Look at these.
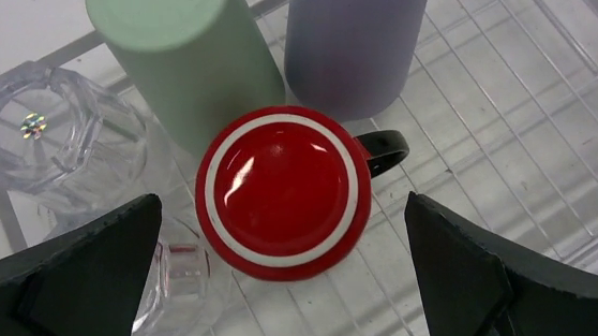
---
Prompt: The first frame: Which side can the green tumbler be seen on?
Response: left

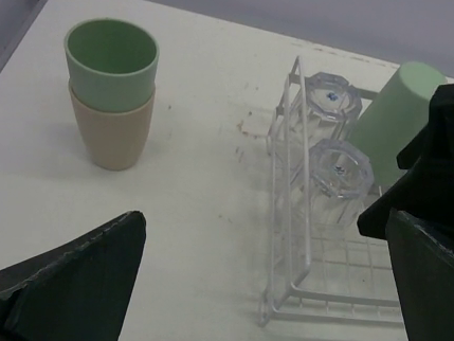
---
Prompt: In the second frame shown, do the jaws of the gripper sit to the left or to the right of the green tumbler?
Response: left

